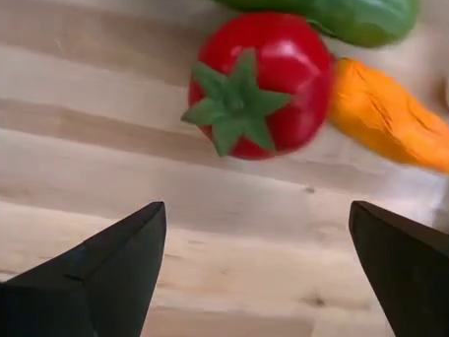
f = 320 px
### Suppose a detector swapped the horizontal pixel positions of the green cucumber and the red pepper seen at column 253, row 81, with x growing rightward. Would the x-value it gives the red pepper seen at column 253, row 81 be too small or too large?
too large

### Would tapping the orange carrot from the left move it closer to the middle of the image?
no

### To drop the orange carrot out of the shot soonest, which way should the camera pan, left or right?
left

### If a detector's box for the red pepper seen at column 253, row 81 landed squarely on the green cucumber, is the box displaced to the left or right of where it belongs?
right

